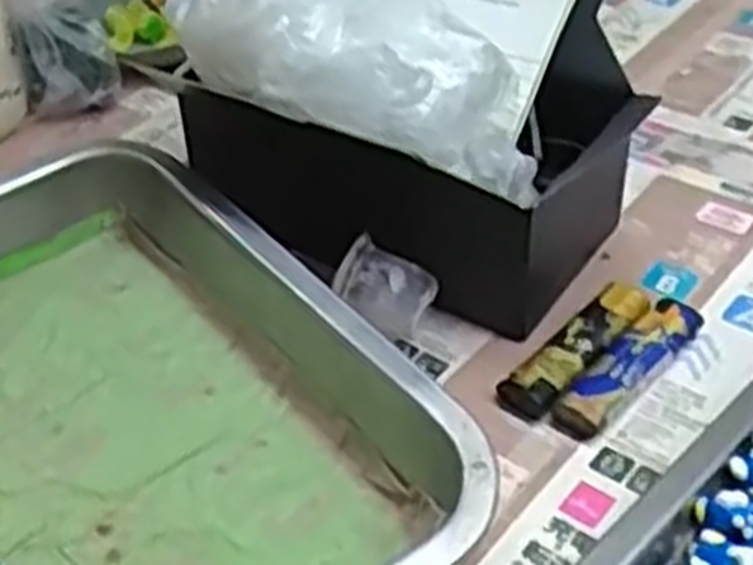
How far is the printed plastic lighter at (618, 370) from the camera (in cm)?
43.7
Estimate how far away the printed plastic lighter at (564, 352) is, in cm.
44.9
